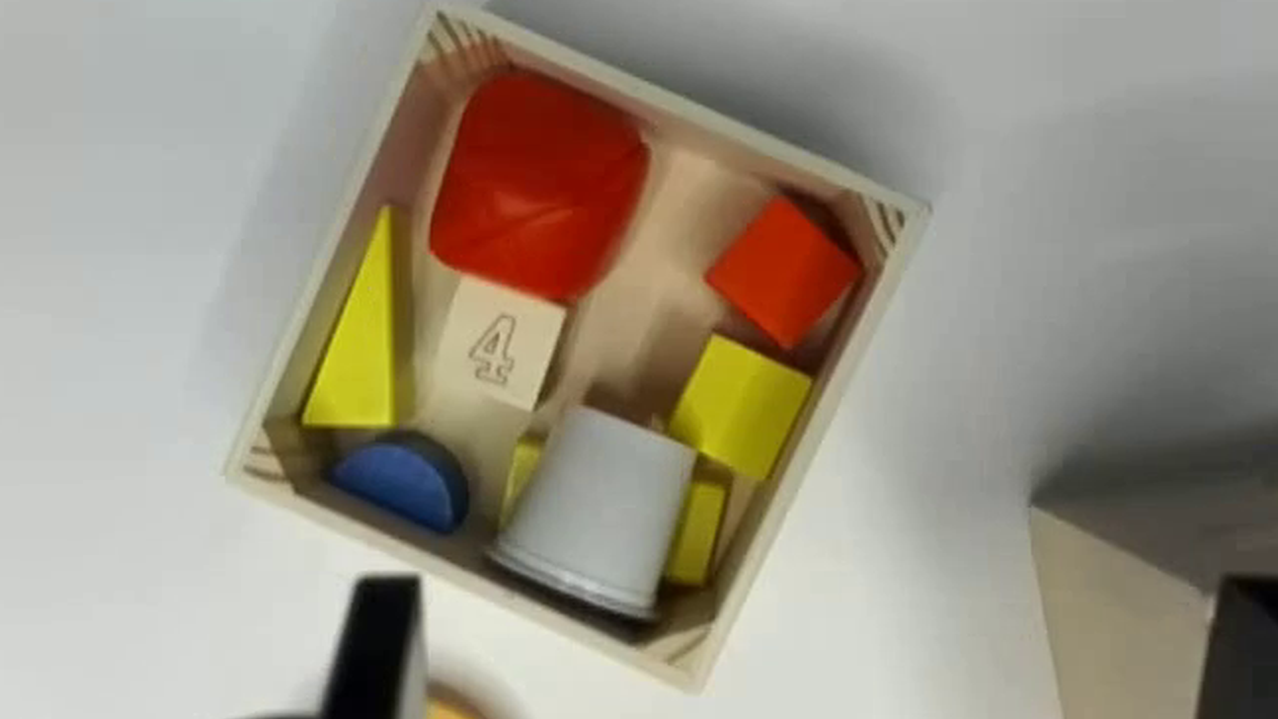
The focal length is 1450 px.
Camera-to-red plushie seen at (548, 160) range? Roughly is fine.
37 centimeters.
is the red plushie seen at (548, 160) over 3 centimeters wide
Yep.
Estimate how far from the lens the small crate seen at (644, 324) is. Roughly is fine.
41 centimeters.
